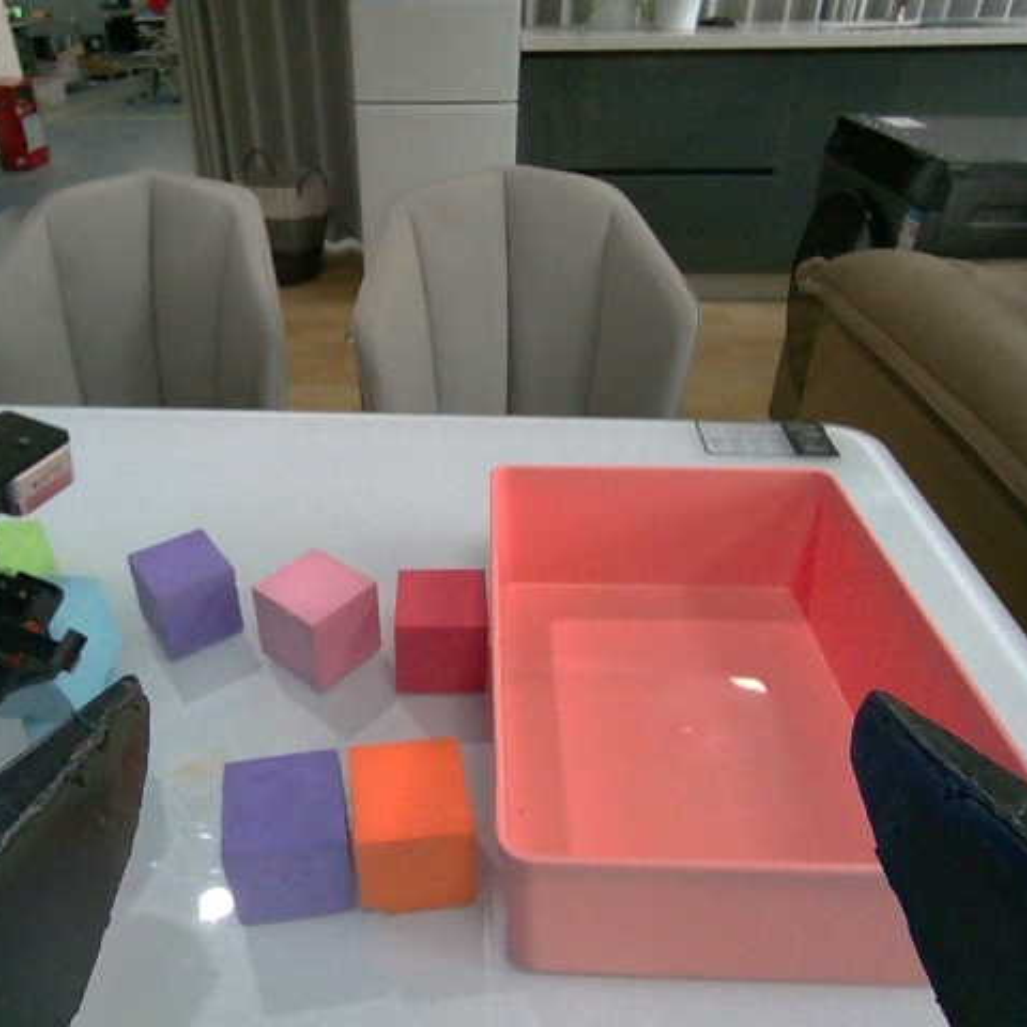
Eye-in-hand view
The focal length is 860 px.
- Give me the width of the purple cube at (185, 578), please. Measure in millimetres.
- 70 millimetres
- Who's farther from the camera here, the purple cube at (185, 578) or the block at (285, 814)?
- The purple cube
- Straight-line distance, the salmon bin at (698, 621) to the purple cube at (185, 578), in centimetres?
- 37.4 centimetres
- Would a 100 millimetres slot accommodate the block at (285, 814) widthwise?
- Yes
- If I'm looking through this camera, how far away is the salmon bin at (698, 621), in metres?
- 0.635 metres
